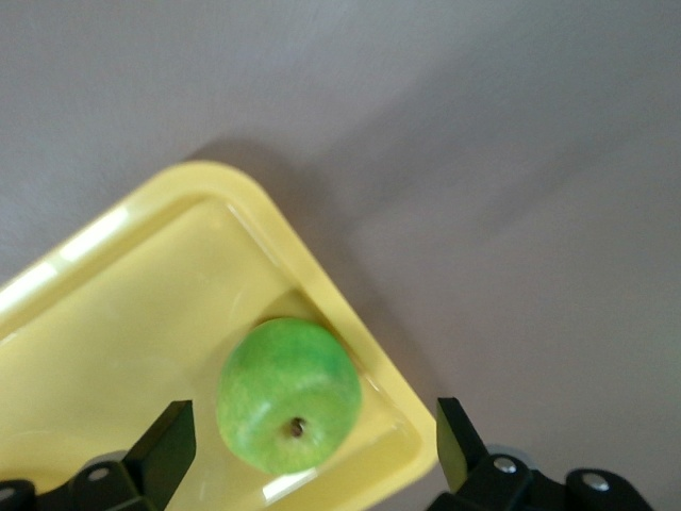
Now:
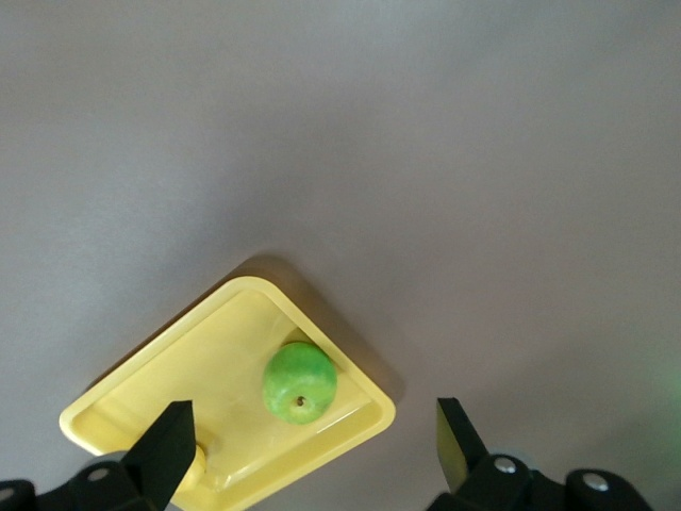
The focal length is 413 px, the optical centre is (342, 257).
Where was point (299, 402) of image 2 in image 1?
[295, 430]
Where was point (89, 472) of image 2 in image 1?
on the gripper
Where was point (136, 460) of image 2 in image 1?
on the gripper
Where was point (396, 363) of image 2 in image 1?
[443, 362]
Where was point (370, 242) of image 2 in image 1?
[438, 131]
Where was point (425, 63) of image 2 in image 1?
out of view
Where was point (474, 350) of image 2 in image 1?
[563, 343]
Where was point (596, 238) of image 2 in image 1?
out of view
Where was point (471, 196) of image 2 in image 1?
[617, 59]
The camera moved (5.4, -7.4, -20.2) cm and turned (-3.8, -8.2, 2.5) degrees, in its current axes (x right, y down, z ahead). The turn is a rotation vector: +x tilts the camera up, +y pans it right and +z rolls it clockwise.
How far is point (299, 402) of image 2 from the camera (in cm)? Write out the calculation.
Same point in image 1: (295, 430)
Lens distortion: small
Without the rotation = (295, 430) rotated by (3.8, 8.2, -2.5) degrees = (362, 398)
Shift in x = 362 - 299 = 63 px
Pixels from centre = 362 - 342 = 20 px
Depth = (focal length * move right - pixels from centre * move ahead) / shift = (413 * 5.4 - 20 * (-20.2)) / 63 = (2230.2 - (-404)) / 63 = 2634.2 / 63 = 41.8 cm
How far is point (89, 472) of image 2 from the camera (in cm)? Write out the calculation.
Same point in image 1: it moves with the camera, so can't triangulate
Depth by eye: about 10.3 cm
